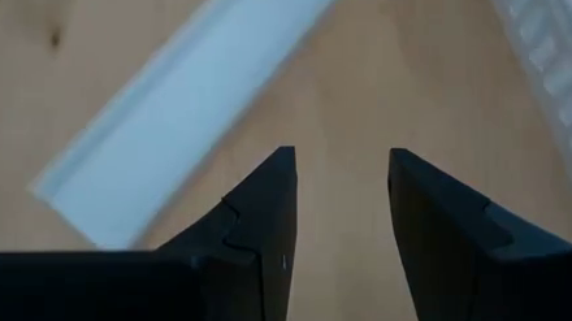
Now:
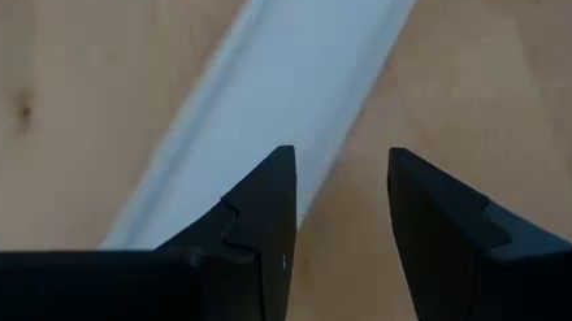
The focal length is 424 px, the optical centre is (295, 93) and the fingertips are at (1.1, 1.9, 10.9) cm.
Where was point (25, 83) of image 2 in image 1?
[59, 22]
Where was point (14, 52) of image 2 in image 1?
[57, 3]
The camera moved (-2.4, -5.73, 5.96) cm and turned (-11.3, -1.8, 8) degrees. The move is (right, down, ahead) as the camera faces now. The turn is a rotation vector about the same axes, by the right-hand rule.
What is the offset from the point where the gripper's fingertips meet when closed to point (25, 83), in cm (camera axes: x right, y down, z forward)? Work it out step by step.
Same point in image 1: (59, 22)
Lens distortion: small
Corrected for the turn = (59, 22) rotated by (11.3, 1.8, -8) degrees = (52, -31)
Shift in y = -31 - 83 = -114 px
Pixels from centre = -31 - 93 = -124 px
Depth = (focal length * move down - pixels from centre * move ahead) / shift = (424 * (-5.73) - (-124) * 5.96) / (-114) = (-2429.52 - (-739.04)) / (-114) = -1690.48 / (-114) = 14.8 cm
Right of the camera: about -9.6 cm
Down from the camera: about -0.4 cm
From the fingertips = (right, down, depth) - fingertips = (-9.6, -0.4, 14.8) - (1.1, 1.9, 10.9) = (-10.7, -2.3, 3.9) cm
Would closing now pinch that exact spot? no
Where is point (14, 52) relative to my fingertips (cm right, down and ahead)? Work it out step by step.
Same point in image 1: (57, 3)
Lens distortion: small
Corrected for the turn = (57, 3) rotated by (11.3, 1.8, -8) degrees = (45, -51)
Shift in y = -51 - 52 = -103 px
Pixels from centre = -51 - 93 = -144 px
Depth = (focal length * move down - pixels from centre * move ahead) / shift = (424 * (-5.73) - (-144) * 5.96) / (-103) = (-2429.52 - (-858.24)) / (-103) = -1571.28 / (-103) = 15.3 cm
Right of the camera = (x - centre x) * depth / focal length = (14 - 295) * 15.3 / 424 = -10.1 cm
Down from the camera = (y - centre y) * depth / focal length = (52 - 93) * 15.3 / 424 = -1.5 cm
From the fingertips = (right, down, depth) - fingertips = (-10.1, -1.5, 15.3) - (1.1, 1.9, 10.9) = (-11.2, -3.4, 4.4) cm
Would closing now pinch that exact spot? no
